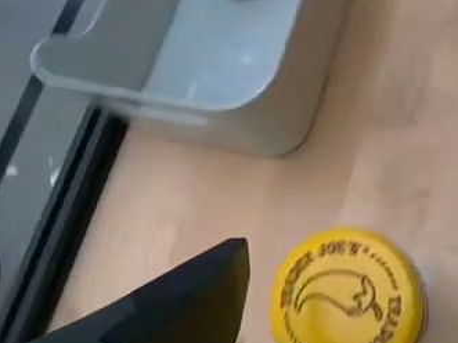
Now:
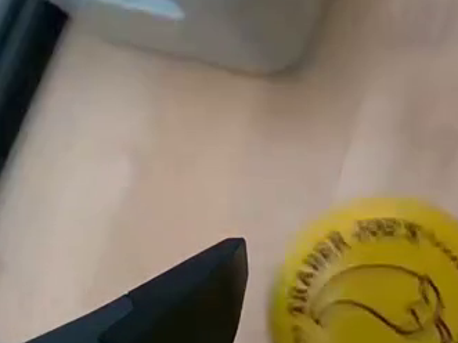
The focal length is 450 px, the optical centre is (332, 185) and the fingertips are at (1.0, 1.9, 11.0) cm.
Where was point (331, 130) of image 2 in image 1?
[327, 192]
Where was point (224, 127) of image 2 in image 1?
[247, 196]
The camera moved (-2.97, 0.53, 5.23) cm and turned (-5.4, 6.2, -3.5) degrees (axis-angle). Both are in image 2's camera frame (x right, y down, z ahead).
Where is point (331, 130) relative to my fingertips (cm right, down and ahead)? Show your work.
Match in image 1: (327, 192)
Lens distortion: small
Without the rotation = (327, 192) rotated by (5.4, -6.2, 3.5) degrees = (279, 148)
Shift in x = 279 − 331 = -52 px
Pixels from centre = 279 − 332 = -53 px
Depth = (focal length × move right − pixels from centre × move ahead) / shift = (450 × (-2.97) − (-53) × 5.23) / (-52) = (-1336.5 − (-277.19)) / (-52) = -1059.31 / (-52) = 20.4 cm
Right of the camera = (x − centre x) × depth / focal length = (331 − 332) × 20.4 / 450 = 0.0 cm
Down from the camera = (y − centre y) × depth / focal length = (130 − 185) × 20.4 / 450 = -2.5 cm
From the fingertips = (right, down, depth) − fingertips = (0.0, -2.5, 20.4) − (1.0, 1.9, 11.0) = (-1.0, -4.4, 9.4) cm
Between the fingers? no
